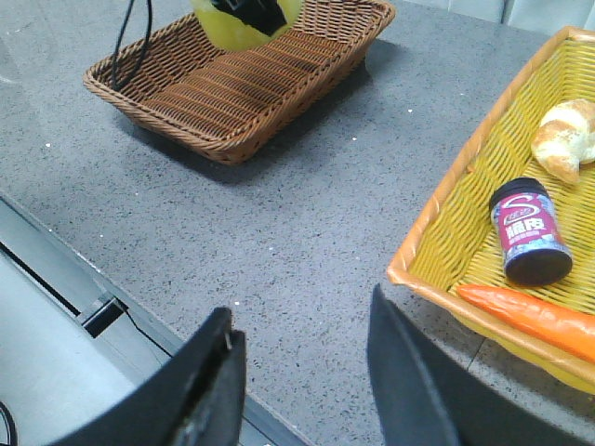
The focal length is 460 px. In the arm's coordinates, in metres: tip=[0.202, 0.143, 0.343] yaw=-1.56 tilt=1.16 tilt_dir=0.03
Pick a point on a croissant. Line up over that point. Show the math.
Croissant: at (562, 146)
Spot straight below the gripper: below the picture
Gap right in the picture: about 0.231 m
Gap up in the picture: about 0.284 m
Picture right, in the arm's axes = (cos(yaw), sin(yaw)) = (cos(-1.56), sin(-1.56)) = (0.011, -1.000)
Picture up, in the arm's axes = (-sin(yaw), cos(yaw)) = (1.000, 0.011)
Move = gap right * picture right + gap up * picture up = 0.231 * (0.011, -1.000) + 0.284 * (1.000, 0.011) = (0.287, -0.228) m
Target = tip + move = (0.202, 0.143) + (0.287, -0.228) = (0.489, -0.085) m
Length of the move = sqrt(0.287^2 + (-0.228)^2) = 0.367 m
Lined up before moving (within 0.02 m)? 0.367 >= 0.02, so no
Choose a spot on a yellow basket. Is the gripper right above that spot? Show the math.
Yellow basket: at (449, 250)
Spot straight below the gripper: below the picture
Gap right in the picture: about 0.107 m
Gap up in the picture: about 0.181 m
Picture right, in the arm's axes = (cos(yaw), sin(yaw)) = (cos(-1.56), sin(-1.56)) = (0.011, -1.000)
Picture up, in the arm's axes = (-sin(yaw), cos(yaw)) = (1.000, 0.011)
Move = gap right * picture right + gap up * picture up = 0.107 * (0.011, -1.000) + 0.181 * (1.000, 0.011) = (0.182, -0.105) m
Target = tip + move = (0.202, 0.143) + (0.182, -0.105) = (0.384, 0.038) m
Length of the move = sqrt(0.182^2 + (-0.105)^2) = 0.210 m
Lined up (within 0.02 m)? 0.210 >= 0.02, so no
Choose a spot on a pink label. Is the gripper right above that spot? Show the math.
Pink label: at (523, 216)
Spot straight below the gripper: below the picture
Gap right in the picture: about 0.164 m
Gap up in the picture: about 0.195 m
Picture right, in the arm's axes = (cos(yaw), sin(yaw)) = (cos(-1.56), sin(-1.56)) = (0.011, -1.000)
Picture up, in the arm's axes = (-sin(yaw), cos(yaw)) = (1.000, 0.011)
Move = gap right * picture right + gap up * picture up = 0.164 * (0.011, -1.000) + 0.195 * (1.000, 0.011) = (0.197, -0.162) m
Target = tip + move = (0.202, 0.143) + (0.197, -0.162) = (0.399, -0.019) m
Length of the move = sqrt(0.197^2 + (-0.162)^2) = 0.255 m
Lined up (within 0.02 m)? 0.255 >= 0.02, so no
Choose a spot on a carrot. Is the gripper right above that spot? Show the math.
Carrot: at (569, 329)
Spot straight below the gripper: below the picture
Gap right in the picture: about 0.168 m
Gap up in the picture: about 0.106 m
Picture right, in the arm's axes = (cos(yaw), sin(yaw)) = (cos(-1.56), sin(-1.56)) = (0.011, -1.000)
Picture up, in the arm's axes = (-sin(yaw), cos(yaw)) = (1.000, 0.011)
Move = gap right * picture right + gap up * picture up = 0.168 * (0.011, -1.000) + 0.106 * (1.000, 0.011) = (0.108, -0.167) m
Target = tip + move = (0.202, 0.143) + (0.108, -0.167) = (0.310, -0.024) m
Length of the move = sqrt(0.108^2 + (-0.167)^2) = 0.199 m
Lined up (within 0.02 m)? 0.199 >= 0.02, so no
